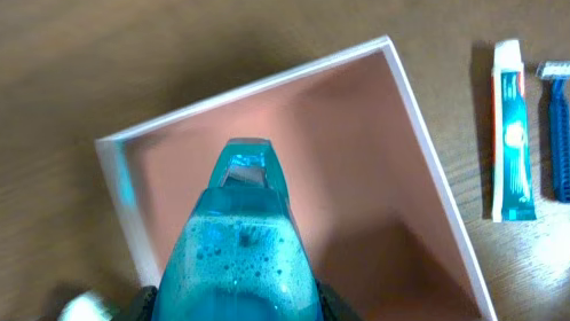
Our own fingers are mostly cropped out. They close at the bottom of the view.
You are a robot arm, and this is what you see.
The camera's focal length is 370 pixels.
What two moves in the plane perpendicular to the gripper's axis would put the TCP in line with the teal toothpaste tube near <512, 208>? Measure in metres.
Right 0.224 metres, down 0.088 metres
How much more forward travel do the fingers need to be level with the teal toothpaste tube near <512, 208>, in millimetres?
192 millimetres
